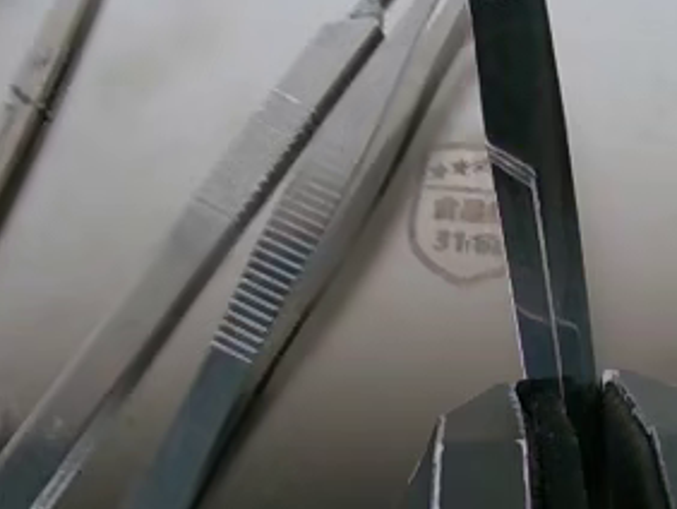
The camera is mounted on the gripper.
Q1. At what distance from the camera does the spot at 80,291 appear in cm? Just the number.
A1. 16.4

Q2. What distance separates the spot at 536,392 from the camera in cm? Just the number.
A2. 9.1

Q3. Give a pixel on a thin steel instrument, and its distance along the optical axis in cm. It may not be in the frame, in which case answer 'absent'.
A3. 514,90, 9.6 cm

